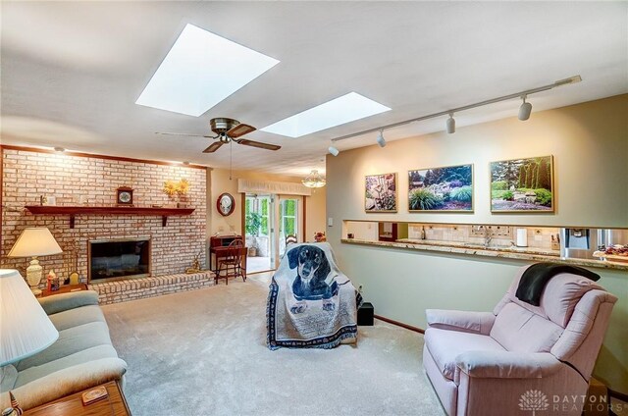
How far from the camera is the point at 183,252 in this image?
18.8 ft

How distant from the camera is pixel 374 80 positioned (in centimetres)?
207

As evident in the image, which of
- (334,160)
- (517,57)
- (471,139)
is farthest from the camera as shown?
(334,160)

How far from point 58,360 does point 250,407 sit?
53.6 inches

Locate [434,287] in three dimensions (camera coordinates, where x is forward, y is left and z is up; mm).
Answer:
(3404, -1406, -936)

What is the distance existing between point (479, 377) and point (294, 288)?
1.98m

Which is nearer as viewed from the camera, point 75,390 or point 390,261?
point 75,390

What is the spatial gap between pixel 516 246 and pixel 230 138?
4243 millimetres

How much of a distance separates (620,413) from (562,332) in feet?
3.24

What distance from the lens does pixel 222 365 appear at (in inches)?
107

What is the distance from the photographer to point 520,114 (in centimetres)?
223

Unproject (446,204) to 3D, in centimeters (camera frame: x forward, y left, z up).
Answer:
(333, -152, 4)

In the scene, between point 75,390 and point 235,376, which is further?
point 235,376

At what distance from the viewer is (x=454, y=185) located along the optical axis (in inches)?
128

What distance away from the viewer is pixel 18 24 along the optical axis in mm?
1424

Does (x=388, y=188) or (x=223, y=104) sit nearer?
(x=223, y=104)

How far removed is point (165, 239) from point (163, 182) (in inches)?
42.4

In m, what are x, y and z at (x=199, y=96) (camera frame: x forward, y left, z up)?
(2.61, 1.03, 1.00)

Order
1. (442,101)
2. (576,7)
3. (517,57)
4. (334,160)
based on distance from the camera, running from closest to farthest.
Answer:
(576,7) → (517,57) → (442,101) → (334,160)

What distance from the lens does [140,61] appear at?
1.79m

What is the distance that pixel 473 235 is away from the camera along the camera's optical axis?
15.5 ft

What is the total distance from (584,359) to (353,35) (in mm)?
2355

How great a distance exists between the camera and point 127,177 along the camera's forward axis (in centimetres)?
510
